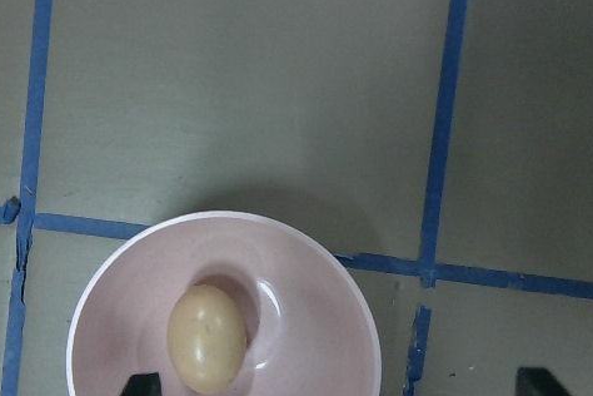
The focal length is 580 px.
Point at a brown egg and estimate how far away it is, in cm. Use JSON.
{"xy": [208, 341], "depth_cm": 29.9}
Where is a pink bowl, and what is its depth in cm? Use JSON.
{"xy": [318, 291], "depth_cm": 31.1}
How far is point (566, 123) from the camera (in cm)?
33.2
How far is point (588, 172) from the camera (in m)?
0.33
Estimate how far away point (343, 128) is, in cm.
33.2
